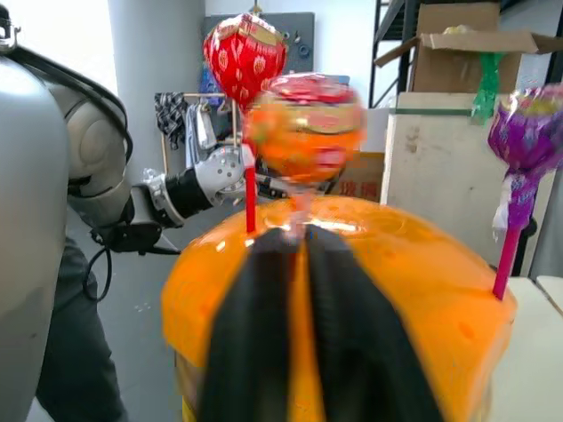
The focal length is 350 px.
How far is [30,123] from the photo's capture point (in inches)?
9.25

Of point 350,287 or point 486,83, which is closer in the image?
point 350,287

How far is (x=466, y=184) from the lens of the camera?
93.5 cm

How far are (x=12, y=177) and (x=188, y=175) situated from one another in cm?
18.0

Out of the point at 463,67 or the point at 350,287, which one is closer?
the point at 350,287

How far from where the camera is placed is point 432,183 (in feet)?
3.124

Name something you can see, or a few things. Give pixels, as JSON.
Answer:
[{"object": "orange-wrapped lollipop", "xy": [304, 140]}]

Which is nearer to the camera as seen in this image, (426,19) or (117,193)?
(117,193)

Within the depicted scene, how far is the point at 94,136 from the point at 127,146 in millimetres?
54

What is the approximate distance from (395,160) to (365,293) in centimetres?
94.7

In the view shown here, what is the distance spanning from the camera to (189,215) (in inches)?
15.89

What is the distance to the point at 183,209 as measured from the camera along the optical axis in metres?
0.389

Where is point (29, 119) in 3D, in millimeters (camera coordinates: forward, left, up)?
(235, 172, 63)

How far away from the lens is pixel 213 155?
397 millimetres

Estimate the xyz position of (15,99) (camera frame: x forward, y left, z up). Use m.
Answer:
(0.229, 0.178, 0.074)

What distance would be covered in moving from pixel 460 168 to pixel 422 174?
0.311ft

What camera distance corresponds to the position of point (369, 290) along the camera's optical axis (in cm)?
7.1

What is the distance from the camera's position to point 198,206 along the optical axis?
1.282ft
